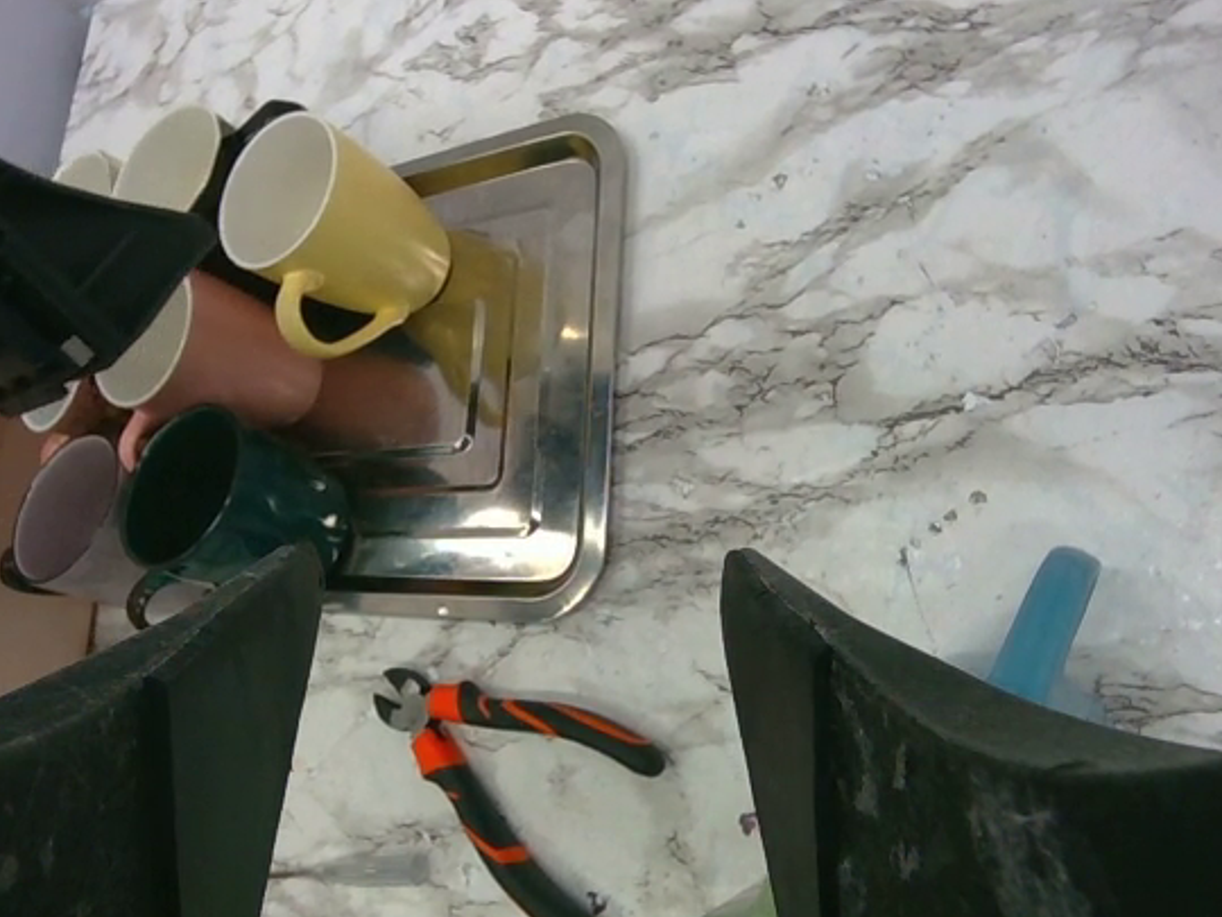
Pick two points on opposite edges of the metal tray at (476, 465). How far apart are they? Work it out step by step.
Physical size ~ 25.8 cm
Edge pixels: (452, 616), (479, 143)
Size in pixels = sqrt((479 - 452)**2 + (616 - 143)**2) = 474 px
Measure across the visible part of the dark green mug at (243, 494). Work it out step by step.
Physical size ~ 10.3 cm
Edge pixels: (124, 532), (320, 471)
Size in pixels = sqrt((320 - 124)**2 + (532 - 471)**2) = 205 px
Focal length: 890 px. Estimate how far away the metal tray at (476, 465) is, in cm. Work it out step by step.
Distance = focal length * physical size / size in pixels = 890 * 25.8 / 474 = 48.4 cm
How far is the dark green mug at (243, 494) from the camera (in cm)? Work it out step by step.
Distance = focal length * physical size / size in pixels = 890 * 10.3 / 205 = 44.7 cm
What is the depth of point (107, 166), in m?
0.50
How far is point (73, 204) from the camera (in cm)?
29.8
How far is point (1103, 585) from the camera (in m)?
0.31
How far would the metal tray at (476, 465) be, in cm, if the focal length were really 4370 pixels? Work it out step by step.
Distance = focal length * physical size / size in pixels = 4370 * 25.8 / 474 = 237.9 cm
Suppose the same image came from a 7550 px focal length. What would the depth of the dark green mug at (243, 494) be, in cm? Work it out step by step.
Distance = focal length * physical size / size in pixels = 7550 * 10.3 / 205 = 379.3 cm
